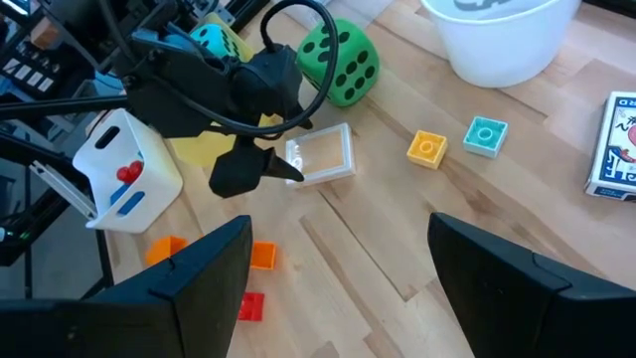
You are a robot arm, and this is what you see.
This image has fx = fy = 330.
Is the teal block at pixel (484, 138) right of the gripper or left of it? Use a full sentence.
To reach the teal block at pixel (484, 138), the hand has to go right.

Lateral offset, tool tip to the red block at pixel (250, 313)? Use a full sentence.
To line the gripper up with the red block at pixel (250, 313), it needs to move 9 centimeters to the left.

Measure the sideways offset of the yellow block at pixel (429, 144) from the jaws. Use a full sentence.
The left/right gap between the gripper fingers and the yellow block at pixel (429, 144) measures 11 centimeters to the right.

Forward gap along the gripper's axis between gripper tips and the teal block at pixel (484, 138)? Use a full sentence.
The gripper's remaining advance to be level with the teal block at pixel (484, 138) is 22 centimeters.

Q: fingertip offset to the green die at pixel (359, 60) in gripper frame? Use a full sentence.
Reaching the green die at pixel (359, 60) means the fingers travel 4 centimeters to the right, 5 centimeters up and 32 centimeters forward.

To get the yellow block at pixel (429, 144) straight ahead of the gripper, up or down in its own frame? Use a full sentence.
For pointing at the yellow block at pixel (429, 144), the required vertical shift in the tool frame is down.

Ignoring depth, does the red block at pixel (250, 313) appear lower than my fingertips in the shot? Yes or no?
Yes.

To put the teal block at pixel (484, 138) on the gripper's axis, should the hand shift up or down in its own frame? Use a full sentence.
In the gripper's own frame, the vertical direction toward the teal block at pixel (484, 138) is down.

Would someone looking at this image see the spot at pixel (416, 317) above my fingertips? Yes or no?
No.

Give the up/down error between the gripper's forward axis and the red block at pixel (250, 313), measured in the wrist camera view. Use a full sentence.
In the wrist view, the vertical jog that puts the tool tip in line with the red block at pixel (250, 313) is 22 centimeters down.

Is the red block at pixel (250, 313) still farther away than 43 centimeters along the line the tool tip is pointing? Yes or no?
no

